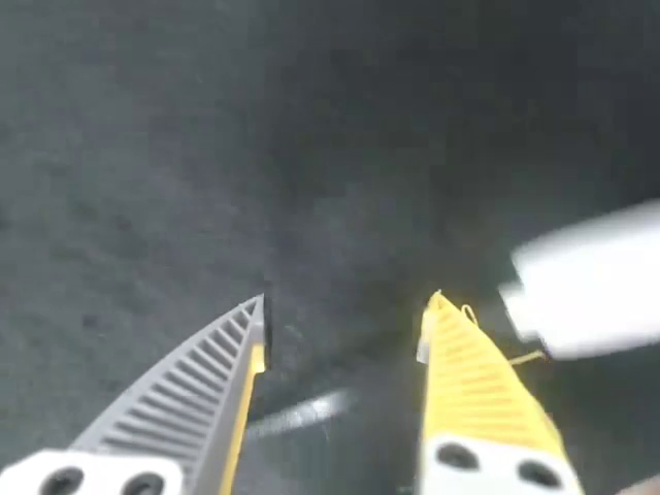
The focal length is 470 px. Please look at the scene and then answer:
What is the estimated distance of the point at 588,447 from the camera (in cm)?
17.8

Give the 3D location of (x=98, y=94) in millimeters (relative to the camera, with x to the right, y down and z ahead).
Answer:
(-65, -44, 141)

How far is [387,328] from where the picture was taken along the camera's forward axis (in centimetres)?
16.6

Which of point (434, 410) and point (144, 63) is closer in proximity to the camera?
point (434, 410)

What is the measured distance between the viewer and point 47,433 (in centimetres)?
18.1

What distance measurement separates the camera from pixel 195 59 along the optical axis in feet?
0.45

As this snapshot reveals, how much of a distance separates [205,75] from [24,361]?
12.2 cm

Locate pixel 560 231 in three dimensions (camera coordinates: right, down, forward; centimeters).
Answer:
(7.9, -0.3, 15.4)

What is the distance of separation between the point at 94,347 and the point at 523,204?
0.509 ft

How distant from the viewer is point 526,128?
144 mm

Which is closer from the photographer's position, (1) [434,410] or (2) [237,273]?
(1) [434,410]

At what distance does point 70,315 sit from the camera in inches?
6.46

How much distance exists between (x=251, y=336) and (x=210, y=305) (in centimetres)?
5.7

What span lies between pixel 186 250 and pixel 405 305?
7.7cm

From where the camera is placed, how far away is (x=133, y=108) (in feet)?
0.47

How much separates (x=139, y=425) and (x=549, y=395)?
5.86 inches

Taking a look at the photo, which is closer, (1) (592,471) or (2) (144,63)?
(2) (144,63)

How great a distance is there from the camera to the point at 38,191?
0.15 metres

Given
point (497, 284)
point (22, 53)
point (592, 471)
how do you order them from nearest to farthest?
1. point (22, 53)
2. point (497, 284)
3. point (592, 471)

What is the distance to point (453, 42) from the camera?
13.7cm

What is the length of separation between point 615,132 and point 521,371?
0.09 m

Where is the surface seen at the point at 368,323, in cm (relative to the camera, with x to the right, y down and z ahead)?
(1.8, 2.9, 16.5)

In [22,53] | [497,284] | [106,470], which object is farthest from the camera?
[497,284]
